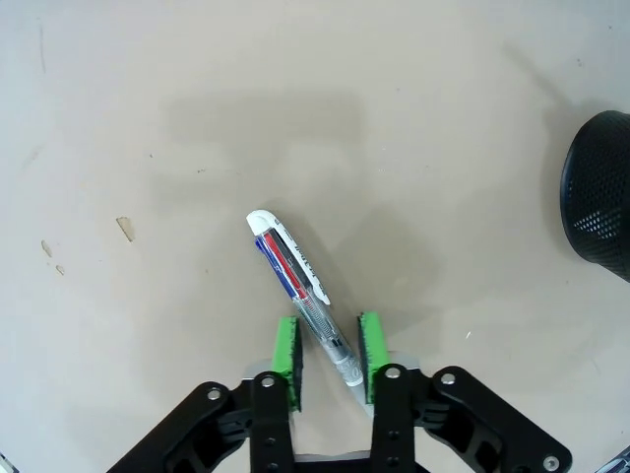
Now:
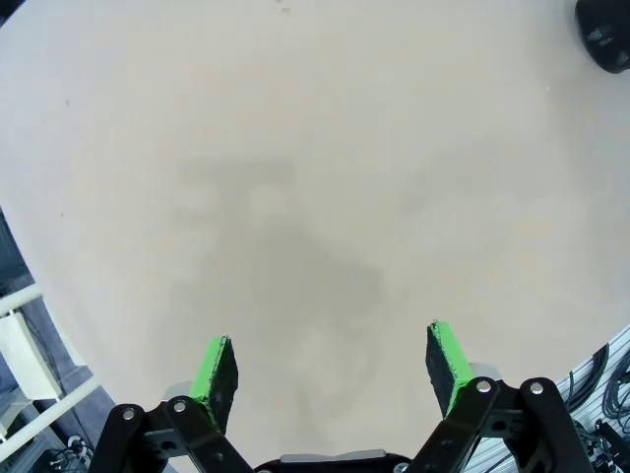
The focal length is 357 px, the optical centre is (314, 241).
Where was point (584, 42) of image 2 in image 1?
[568, 226]
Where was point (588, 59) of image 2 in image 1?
[567, 256]
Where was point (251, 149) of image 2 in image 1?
[85, 412]
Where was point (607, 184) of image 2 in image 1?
[551, 413]
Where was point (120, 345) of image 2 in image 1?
out of view
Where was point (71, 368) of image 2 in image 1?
hidden
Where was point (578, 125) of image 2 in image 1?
[516, 368]
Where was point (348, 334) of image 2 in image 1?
out of view
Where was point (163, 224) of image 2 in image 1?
[49, 442]
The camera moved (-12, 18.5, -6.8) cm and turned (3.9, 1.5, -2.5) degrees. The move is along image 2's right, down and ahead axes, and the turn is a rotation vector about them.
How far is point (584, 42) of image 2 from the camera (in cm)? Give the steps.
Same point in image 1: (568, 226)
Lens distortion: too large to triangulate
Depth ≈ 21.4 cm
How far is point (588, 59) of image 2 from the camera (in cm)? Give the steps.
Same point in image 1: (567, 256)
Lens distortion: too large to triangulate
Depth ≈ 21.9 cm
